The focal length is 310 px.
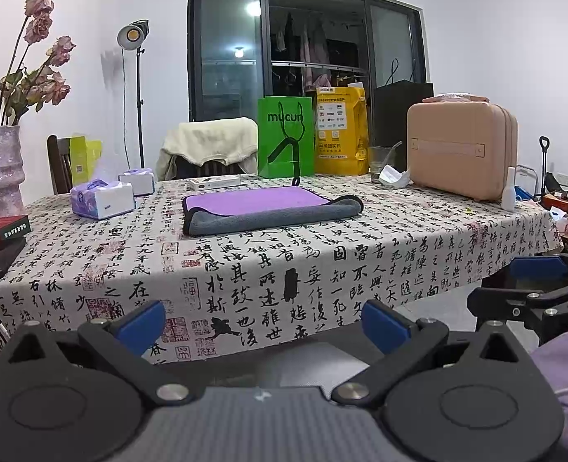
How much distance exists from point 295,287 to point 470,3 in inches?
153.07

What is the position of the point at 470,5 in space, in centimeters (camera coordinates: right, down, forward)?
(216.7, -250.5, 229.5)

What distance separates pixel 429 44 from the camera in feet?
8.62

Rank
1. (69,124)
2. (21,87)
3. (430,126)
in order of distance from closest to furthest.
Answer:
(21,87) → (430,126) → (69,124)

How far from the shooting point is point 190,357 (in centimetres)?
36.4

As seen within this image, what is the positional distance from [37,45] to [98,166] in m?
0.76

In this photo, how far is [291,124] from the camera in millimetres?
983

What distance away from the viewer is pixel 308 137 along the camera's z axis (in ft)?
3.34

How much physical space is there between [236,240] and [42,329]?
0.36 m

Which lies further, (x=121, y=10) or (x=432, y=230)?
(x=121, y=10)

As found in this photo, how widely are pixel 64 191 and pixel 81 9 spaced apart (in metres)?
1.07

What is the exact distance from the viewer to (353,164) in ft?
3.42

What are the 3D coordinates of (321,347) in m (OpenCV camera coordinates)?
(0.058, 0.172, 0.434)

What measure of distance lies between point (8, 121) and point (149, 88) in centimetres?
165.9

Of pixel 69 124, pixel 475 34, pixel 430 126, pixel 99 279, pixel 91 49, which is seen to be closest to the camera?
pixel 99 279

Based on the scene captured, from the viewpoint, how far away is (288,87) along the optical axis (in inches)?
132.44

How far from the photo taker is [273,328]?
38.4 centimetres

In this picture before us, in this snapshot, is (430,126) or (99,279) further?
(430,126)

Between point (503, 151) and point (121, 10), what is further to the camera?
point (121, 10)

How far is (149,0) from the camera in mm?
1758

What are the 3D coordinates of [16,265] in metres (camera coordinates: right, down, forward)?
(-0.387, 0.053, 0.320)

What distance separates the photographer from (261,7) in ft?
7.06

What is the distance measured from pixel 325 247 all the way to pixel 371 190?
0.44 metres
